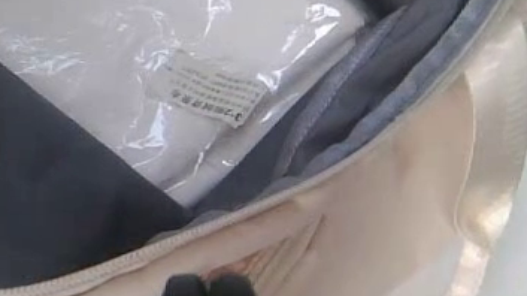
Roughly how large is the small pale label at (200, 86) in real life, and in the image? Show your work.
True size ≈ 4.6 cm
Edge pixels: (159, 71), (254, 106)
Size in pixels = √((254 − 159)² + (106 − 71)²) = 101 px
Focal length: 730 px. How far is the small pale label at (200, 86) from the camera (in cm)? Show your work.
Distance from the camera = focal length × true size ÷ size in pixels = 730 × 4.6 ÷ 101 = 33.2 cm
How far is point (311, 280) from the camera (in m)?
0.304
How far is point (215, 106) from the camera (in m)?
0.325
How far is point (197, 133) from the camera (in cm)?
31.8
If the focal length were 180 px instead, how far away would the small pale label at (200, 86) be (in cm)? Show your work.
Distance from the camera = focal length × true size ÷ size in pixels = 180 × 4.6 ÷ 101 = 8.2 cm
